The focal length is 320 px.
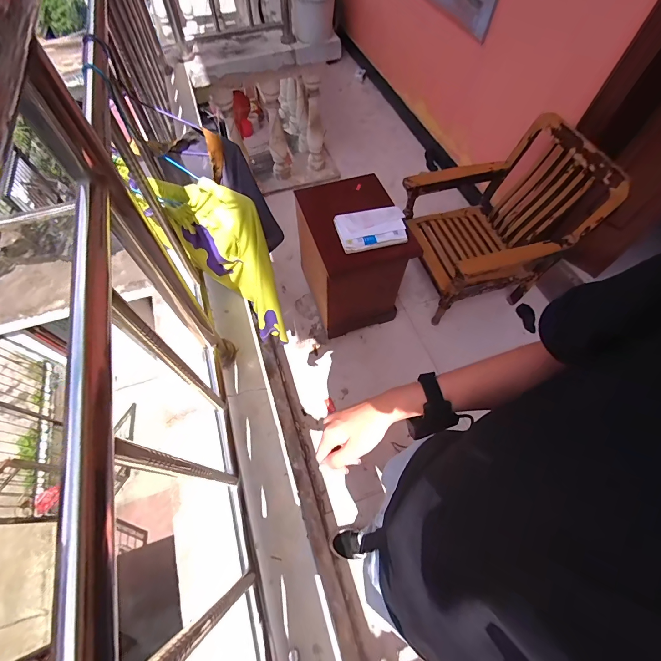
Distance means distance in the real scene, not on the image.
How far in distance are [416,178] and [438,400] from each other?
1405 millimetres

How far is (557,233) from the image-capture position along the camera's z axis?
5.027 ft

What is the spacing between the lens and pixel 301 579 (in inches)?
24.44

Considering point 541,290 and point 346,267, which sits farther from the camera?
point 541,290

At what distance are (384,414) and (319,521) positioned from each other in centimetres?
110.7

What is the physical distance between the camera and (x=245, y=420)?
0.750 m

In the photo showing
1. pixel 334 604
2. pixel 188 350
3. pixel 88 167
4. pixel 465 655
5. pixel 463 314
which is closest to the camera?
pixel 465 655

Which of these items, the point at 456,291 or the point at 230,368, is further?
the point at 456,291

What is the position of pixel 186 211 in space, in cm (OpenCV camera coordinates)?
(-28.9, -23.9, 64.9)

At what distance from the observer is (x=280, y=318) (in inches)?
34.40

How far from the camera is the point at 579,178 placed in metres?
1.365

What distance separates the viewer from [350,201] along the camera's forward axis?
1401mm

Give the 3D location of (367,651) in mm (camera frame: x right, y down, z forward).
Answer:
(129, 1131, 1138)

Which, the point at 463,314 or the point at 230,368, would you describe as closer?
the point at 230,368

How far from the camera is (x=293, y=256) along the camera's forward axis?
197.4 cm

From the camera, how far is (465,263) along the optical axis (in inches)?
54.98

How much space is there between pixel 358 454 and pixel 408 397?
3.92 inches

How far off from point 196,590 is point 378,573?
35.9 cm

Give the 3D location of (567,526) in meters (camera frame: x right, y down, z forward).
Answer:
(0.229, 0.188, 0.311)

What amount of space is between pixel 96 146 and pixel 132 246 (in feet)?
0.446

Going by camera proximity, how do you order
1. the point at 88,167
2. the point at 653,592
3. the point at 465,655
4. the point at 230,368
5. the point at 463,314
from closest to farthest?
the point at 653,592
the point at 465,655
the point at 88,167
the point at 230,368
the point at 463,314

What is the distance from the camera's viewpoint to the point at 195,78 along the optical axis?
1.627 m

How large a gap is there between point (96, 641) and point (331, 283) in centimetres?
119.7
